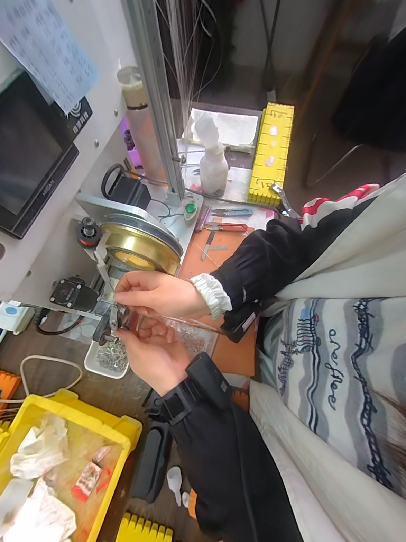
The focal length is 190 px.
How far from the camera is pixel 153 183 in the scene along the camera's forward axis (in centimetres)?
48.9

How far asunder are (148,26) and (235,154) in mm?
383

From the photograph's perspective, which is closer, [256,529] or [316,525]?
[316,525]

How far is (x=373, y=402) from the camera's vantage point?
0.17 m

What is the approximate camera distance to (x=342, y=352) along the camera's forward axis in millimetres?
205

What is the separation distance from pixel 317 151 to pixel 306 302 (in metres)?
1.40

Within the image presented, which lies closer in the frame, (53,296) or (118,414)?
(53,296)

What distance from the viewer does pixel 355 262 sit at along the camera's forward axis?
0.20m

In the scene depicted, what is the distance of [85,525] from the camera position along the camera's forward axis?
0.29 meters

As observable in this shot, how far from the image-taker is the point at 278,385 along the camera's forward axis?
0.890 feet

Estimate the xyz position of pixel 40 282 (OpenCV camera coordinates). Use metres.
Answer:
(-0.257, 0.018, 0.305)

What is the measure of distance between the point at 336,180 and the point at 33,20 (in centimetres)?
149.7

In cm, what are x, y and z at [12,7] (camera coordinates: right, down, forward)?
(-16.1, -22.2, 16.3)

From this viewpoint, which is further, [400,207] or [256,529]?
[256,529]

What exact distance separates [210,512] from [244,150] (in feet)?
2.33

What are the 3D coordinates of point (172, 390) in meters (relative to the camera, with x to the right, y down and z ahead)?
(-0.042, 0.161, 0.259)

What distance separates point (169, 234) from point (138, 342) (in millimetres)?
167

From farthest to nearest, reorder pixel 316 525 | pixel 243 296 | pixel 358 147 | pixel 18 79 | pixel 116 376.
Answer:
pixel 358 147
pixel 116 376
pixel 243 296
pixel 18 79
pixel 316 525

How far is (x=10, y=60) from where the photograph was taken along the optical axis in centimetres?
16.9

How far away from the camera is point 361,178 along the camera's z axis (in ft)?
3.96

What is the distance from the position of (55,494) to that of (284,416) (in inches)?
14.98

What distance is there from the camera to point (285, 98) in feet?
5.53

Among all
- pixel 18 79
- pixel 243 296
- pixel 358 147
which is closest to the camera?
pixel 18 79
